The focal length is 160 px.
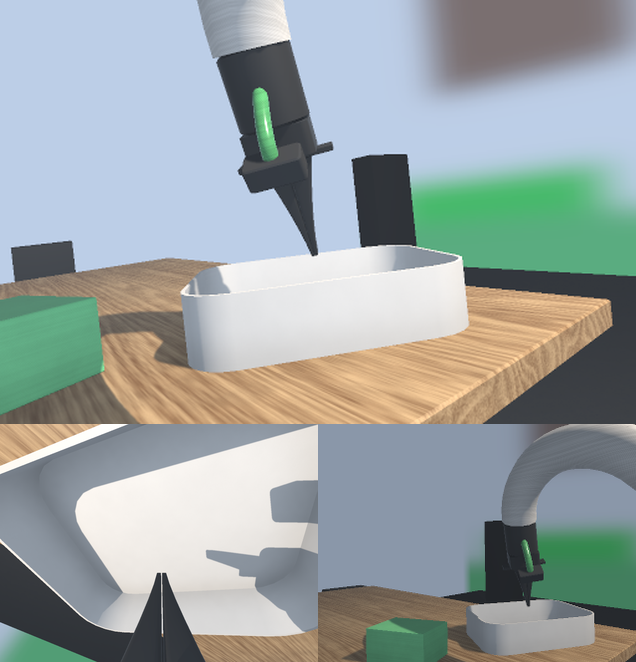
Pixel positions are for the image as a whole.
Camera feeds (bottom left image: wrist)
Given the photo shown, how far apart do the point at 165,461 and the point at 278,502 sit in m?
0.111

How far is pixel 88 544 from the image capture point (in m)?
0.217

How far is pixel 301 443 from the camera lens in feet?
0.389

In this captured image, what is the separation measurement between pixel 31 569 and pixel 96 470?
4.78 inches

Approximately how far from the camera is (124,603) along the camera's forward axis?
263 mm

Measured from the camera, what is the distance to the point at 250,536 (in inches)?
6.82

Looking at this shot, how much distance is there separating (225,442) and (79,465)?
0.133 meters

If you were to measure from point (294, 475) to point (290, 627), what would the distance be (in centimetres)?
15.6

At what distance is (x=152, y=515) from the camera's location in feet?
0.574

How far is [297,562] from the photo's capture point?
18.4 centimetres

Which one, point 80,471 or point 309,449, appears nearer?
point 309,449

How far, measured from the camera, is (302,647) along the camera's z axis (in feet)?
1.030

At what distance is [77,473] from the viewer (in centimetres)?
15.8

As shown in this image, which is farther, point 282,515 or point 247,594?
point 247,594

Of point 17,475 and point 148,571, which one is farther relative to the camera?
point 148,571

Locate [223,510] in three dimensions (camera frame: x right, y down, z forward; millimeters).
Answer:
(65, -33, 159)

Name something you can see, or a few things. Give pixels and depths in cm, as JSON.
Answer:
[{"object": "bin", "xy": [173, 522], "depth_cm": 17.6}]

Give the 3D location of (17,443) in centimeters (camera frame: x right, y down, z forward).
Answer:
(-13.7, -9.5, 15.1)
